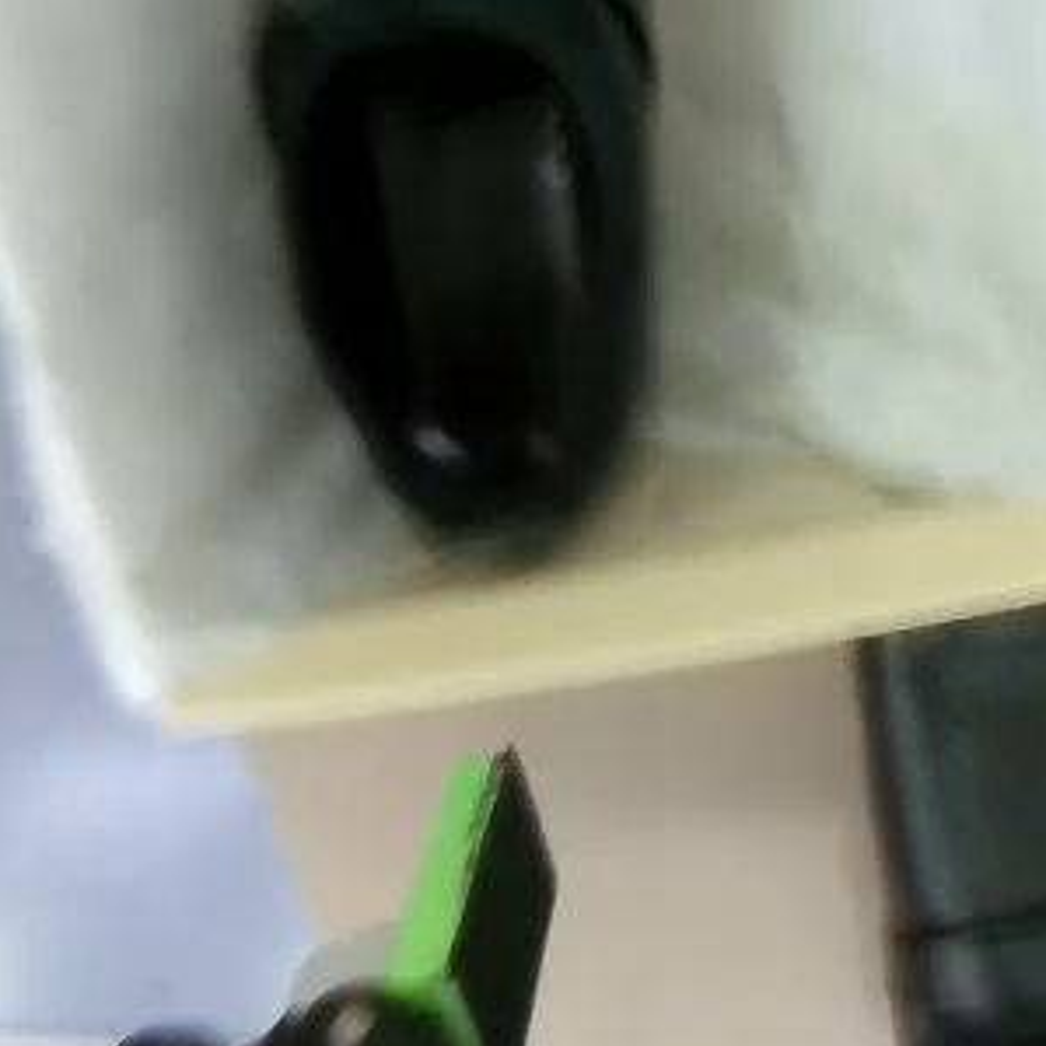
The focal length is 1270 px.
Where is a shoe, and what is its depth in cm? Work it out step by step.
Location: (460, 68)
Endpoints: (260, 50), (648, 50)
Size in pixels = 648 - 260 = 388 px
Physical size ~ 7.3 cm
Depth = focal length * physical size / size in pixels = 1270 * 7.3 / 388 = 23.9 cm
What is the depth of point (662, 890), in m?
0.415
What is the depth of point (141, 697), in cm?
23.8
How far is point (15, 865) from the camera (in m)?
1.604
